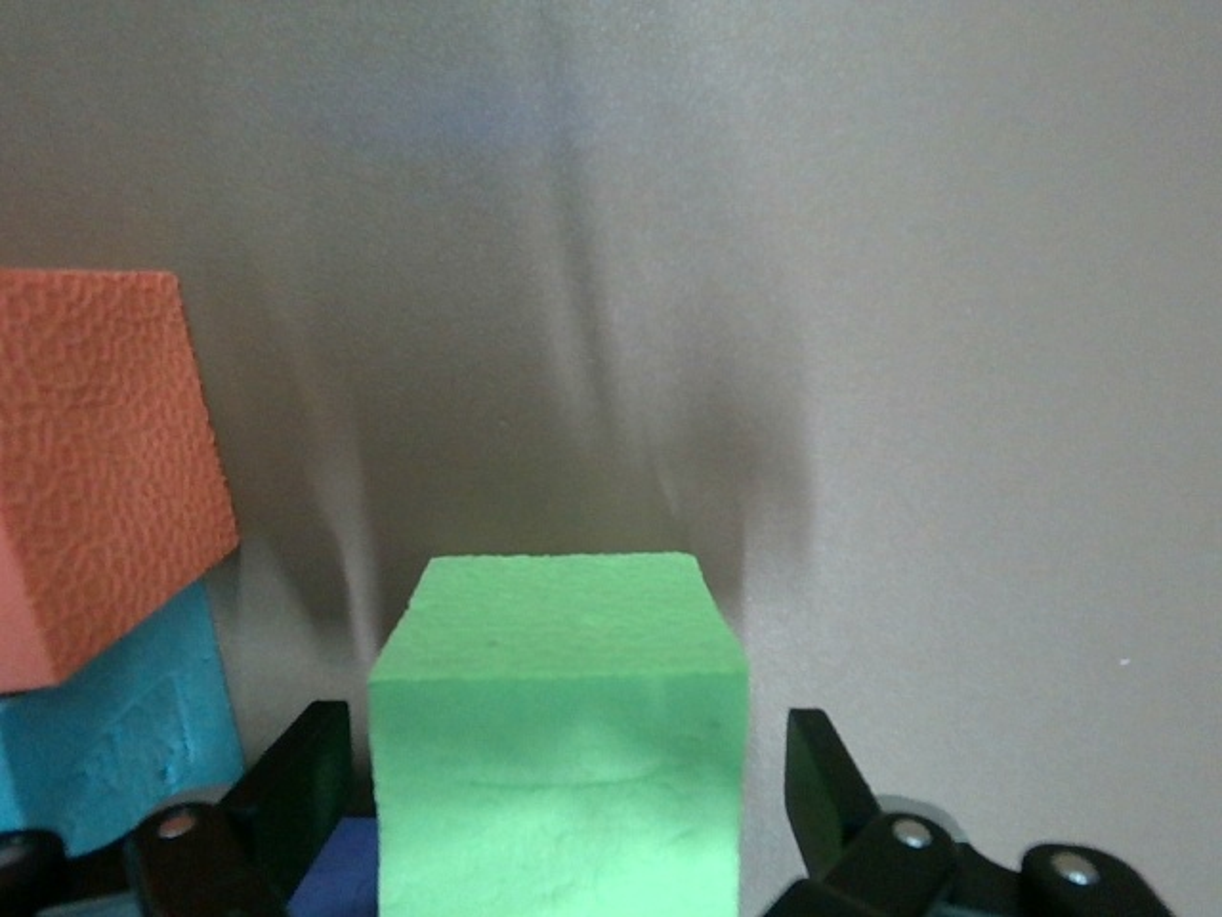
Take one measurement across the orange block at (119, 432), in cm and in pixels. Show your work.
Physical size ~ 6.4 cm
Edge pixels: (119, 274), (119, 637)
Size in pixels = 637 - 274 = 363 px
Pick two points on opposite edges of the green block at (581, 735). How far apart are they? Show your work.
Physical size ~ 5.6 cm
Edge pixels: (371, 735), (743, 735)
Size in pixels = 743 - 371 = 372 px
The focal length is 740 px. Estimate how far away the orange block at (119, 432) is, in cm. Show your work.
Depth = focal length * physical size / size in pixels = 740 * 6.4 / 363 = 13.0 cm
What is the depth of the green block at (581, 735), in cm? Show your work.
Depth = focal length * physical size / size in pixels = 740 * 5.6 / 372 = 11.1 cm
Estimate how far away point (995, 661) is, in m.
0.183
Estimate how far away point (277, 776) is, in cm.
12.0
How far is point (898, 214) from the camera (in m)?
0.156
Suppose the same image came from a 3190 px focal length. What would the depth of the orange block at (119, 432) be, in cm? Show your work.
Depth = focal length * physical size / size in pixels = 3190 * 6.4 / 363 = 56.2 cm
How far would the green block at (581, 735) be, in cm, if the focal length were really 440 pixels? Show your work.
Depth = focal length * physical size / size in pixels = 440 * 5.6 / 372 = 6.6 cm
